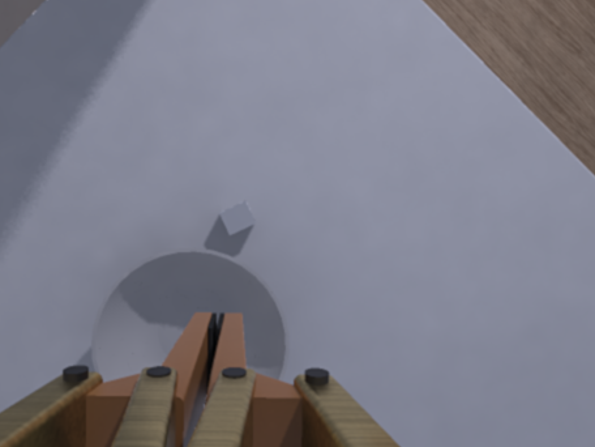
Question: Is the spot at pixel <591, 153> or the block at <238, 217> the nearer one? Tell me briefly.
Answer: The block at <238, 217> is the nearer one.

Question: Find the real distance, not the image one, between the block at <238, 217> and the spot at pixel <319, 156>. Report lengths in mm. Tell me briefly.
Answer: 89 mm

Question: What's the z-distance of the spot at pixel <0, 371> from the camera (mm)? Tell me briefly.
Answer: Somewhere near 430 mm.

Question: Tell me if the bowl at <170, 303> is beyond 200 mm from the camera. (yes/no)
Answer: Yes

